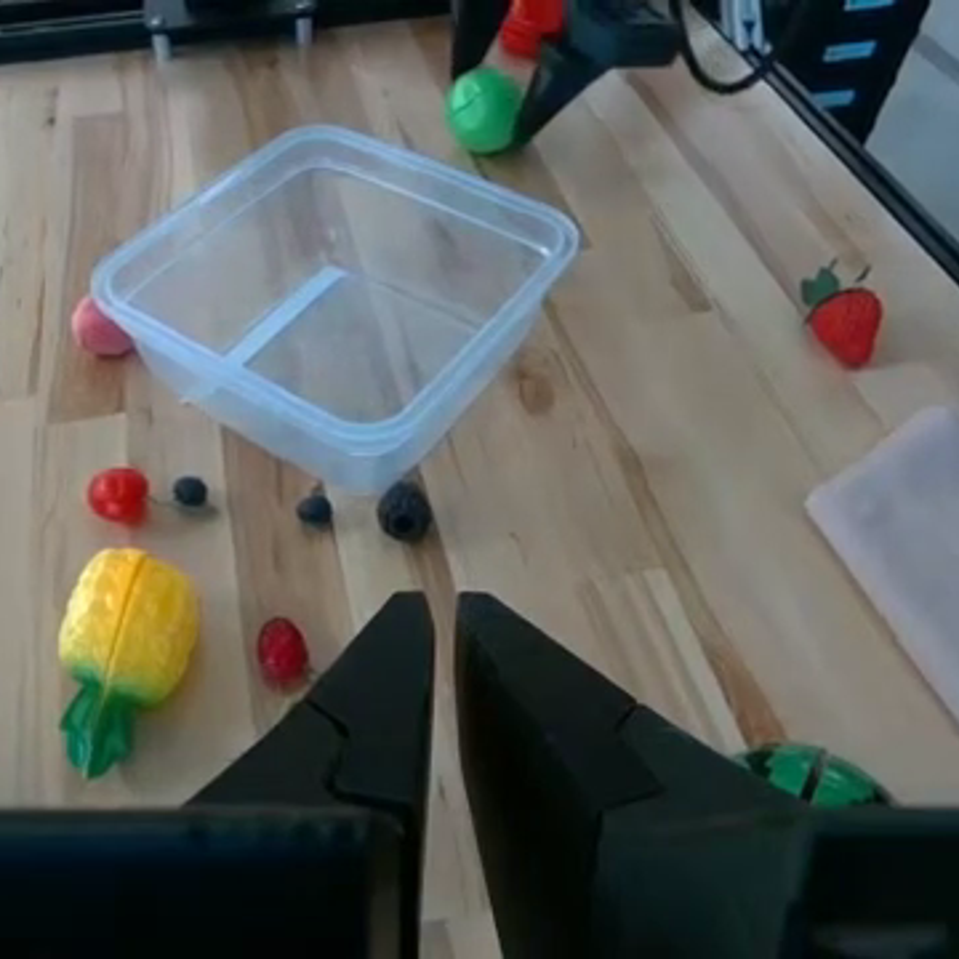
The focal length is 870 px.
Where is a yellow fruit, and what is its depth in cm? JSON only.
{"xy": [131, 622], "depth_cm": 30.5}
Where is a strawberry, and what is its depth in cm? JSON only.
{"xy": [845, 310], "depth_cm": 42.3}
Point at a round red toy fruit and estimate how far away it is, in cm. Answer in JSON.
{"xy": [283, 661], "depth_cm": 32.7}
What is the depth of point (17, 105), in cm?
60.6
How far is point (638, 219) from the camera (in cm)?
51.1
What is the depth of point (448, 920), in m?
0.283
